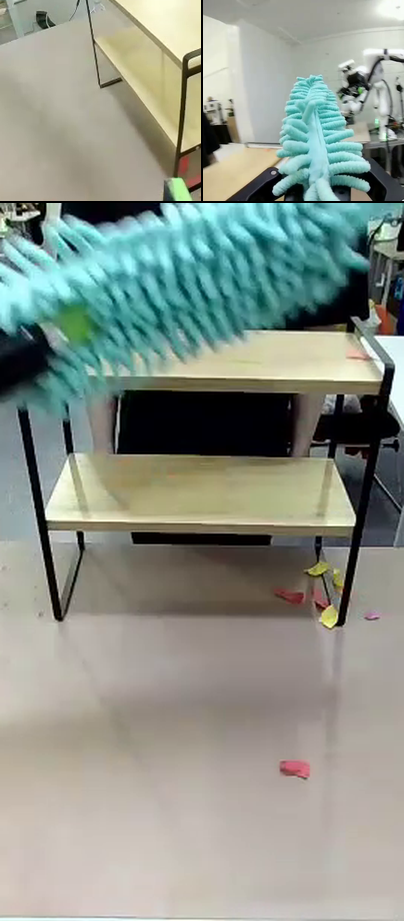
Query: Do you think the point at (193, 115) or the point at (15, 109) is closer to the camera? Tell me briefly.
Result: The point at (193, 115) is closer.
Query: What's the depth of the point at (18, 23) in this frame? Tell me briefly.
Result: The point at (18, 23) sits about 2454 millimetres away.
Query: Along the camera's optical axis, how much farther is the point at (31, 135) than the point at (104, 195)? Tell me briefly.
Result: Roughly 148 millimetres farther from the camera.
Query: So how far away from us is the point at (123, 158) in this picture? Tell me briefly.
Result: Roughly 760 millimetres from the viewpoint.
Query: Estimate how far from the lens the point at (198, 192) is. Tell me briefly.
Result: The depth is 671 millimetres.
Query: distance the point at (104, 195) and the point at (198, 192)
Tell me briefly.
Result: I get 201 millimetres.
Query: Could you work out the distance between the point at (123, 158) and the point at (31, 135)? Tell me briefly.
Result: Around 247 millimetres, point to point.
